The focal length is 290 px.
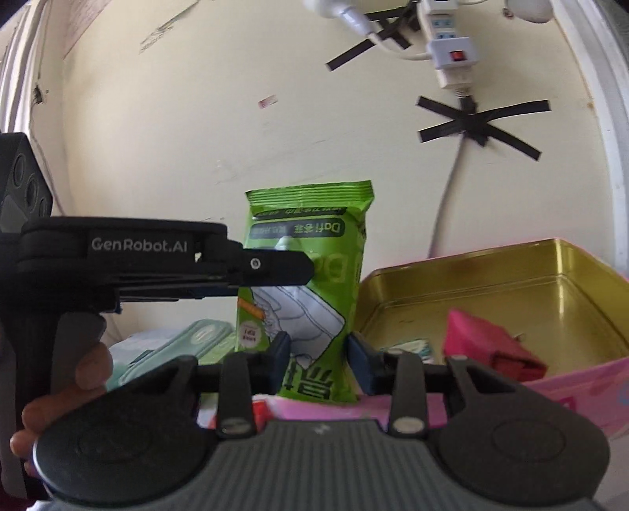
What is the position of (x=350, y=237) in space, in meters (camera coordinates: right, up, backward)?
(0.013, 0.016, -0.137)

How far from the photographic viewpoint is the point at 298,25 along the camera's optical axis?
1.228 ft

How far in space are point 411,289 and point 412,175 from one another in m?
0.177

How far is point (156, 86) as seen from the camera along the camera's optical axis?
487 mm

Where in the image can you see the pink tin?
(590,387)

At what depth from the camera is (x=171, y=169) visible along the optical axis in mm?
540

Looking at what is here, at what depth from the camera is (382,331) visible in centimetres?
39.1

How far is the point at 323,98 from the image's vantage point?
16.25 inches

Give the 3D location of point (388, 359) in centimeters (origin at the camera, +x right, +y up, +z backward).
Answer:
(2.3, -3.1, -9.7)

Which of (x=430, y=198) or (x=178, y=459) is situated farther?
(x=430, y=198)

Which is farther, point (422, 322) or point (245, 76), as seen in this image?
point (245, 76)

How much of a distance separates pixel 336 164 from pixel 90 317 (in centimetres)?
41.6

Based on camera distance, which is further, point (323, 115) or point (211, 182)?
point (211, 182)

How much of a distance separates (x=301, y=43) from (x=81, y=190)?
790 millimetres

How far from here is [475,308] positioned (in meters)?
0.366

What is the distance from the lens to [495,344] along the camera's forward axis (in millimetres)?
195

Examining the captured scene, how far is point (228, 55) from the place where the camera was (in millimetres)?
425

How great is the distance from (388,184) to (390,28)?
26.9 centimetres
